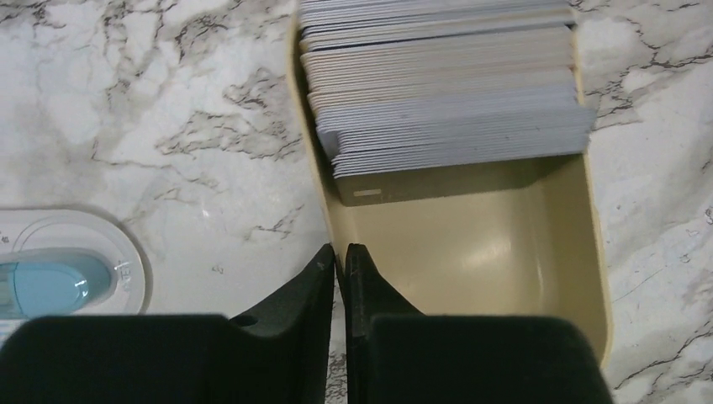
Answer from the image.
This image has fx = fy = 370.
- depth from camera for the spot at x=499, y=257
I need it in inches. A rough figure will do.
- about 7in
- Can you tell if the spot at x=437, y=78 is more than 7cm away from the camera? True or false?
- true
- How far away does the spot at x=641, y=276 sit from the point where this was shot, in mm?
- about 185mm
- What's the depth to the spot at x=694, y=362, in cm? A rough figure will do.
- about 19cm
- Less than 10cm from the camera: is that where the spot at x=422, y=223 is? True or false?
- false
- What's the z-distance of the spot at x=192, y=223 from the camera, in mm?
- about 179mm
